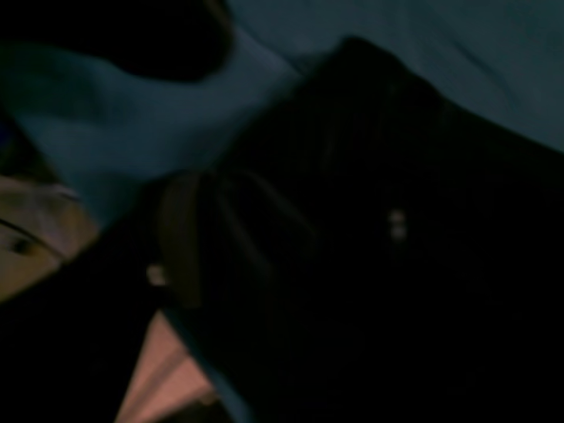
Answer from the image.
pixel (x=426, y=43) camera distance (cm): 18.2
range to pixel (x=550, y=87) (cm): 15.9
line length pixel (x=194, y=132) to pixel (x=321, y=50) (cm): 10.0
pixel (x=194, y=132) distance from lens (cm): 22.4
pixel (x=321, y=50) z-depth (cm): 20.5
